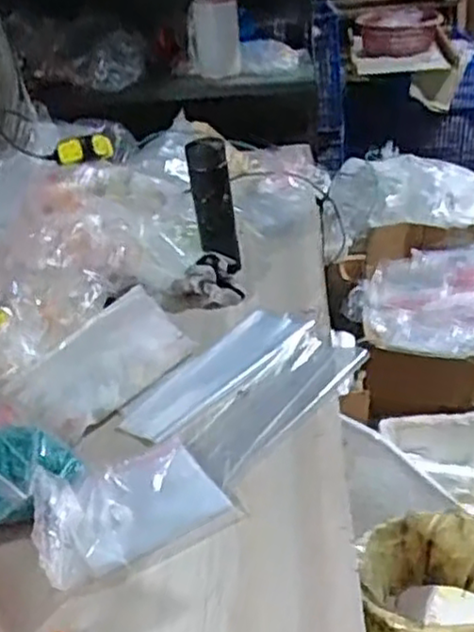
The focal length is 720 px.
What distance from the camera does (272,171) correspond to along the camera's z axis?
4.614 feet

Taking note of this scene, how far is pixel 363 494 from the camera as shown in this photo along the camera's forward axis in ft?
3.835

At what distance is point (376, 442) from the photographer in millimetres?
1085

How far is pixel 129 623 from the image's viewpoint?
0.642 meters

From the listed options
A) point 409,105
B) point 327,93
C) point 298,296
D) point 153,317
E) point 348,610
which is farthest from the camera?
point 409,105

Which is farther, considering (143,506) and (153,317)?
(153,317)

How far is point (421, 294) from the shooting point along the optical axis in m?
1.884

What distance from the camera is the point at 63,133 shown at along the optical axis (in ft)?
4.248

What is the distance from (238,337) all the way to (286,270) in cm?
21.3

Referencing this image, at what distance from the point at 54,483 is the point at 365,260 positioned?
1381mm

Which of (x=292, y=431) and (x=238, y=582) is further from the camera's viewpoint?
(x=292, y=431)

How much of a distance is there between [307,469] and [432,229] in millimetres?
1354

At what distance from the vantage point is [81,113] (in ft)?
5.176

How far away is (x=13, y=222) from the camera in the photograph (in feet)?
4.030

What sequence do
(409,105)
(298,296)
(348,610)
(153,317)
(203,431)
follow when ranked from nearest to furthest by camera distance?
(348,610) < (203,431) < (153,317) < (298,296) < (409,105)

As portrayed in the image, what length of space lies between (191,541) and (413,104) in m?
2.323

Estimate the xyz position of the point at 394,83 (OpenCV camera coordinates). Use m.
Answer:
(0.560, -0.819, 2.648)

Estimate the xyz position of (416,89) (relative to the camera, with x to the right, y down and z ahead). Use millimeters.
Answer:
(655, -814, 2707)

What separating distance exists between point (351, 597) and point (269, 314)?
1.521 ft

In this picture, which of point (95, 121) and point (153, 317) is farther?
point (95, 121)

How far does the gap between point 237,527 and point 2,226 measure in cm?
73.5

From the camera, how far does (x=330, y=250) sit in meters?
1.860

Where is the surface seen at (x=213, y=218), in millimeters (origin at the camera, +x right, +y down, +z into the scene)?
(-35, -145, 1106)
